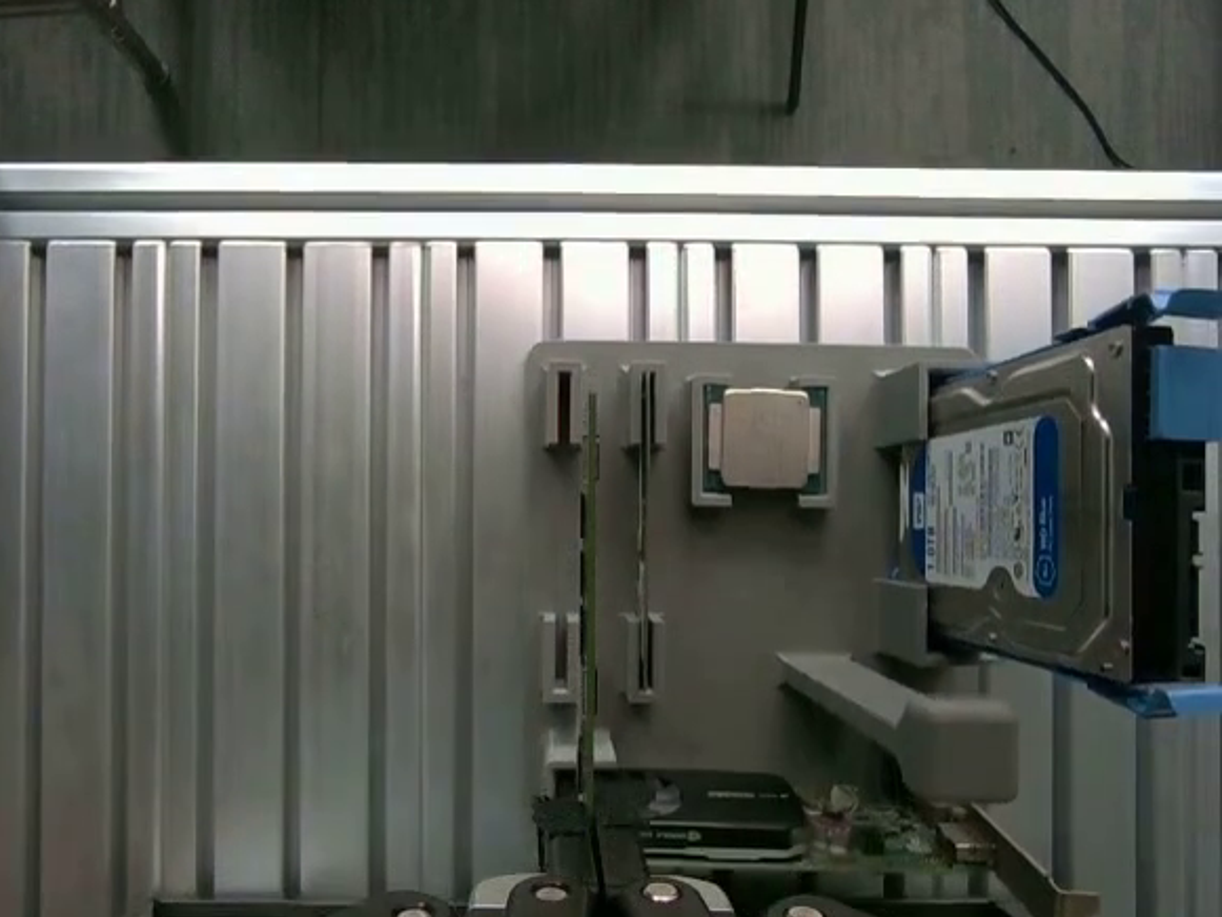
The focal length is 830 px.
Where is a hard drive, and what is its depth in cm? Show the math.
Pixel: (1046, 510)
Opposite edges: (1051, 345), (1051, 667)
Span in pixels = 667 - 345 = 322 px
Real span ≈ 10.3 cm
Depth = focal length × real span / span in pixels = 830 × 10.3 / 322 = 26.5 cm
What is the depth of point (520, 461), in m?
0.38
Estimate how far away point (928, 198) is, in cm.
38.8
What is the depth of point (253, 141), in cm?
122.4
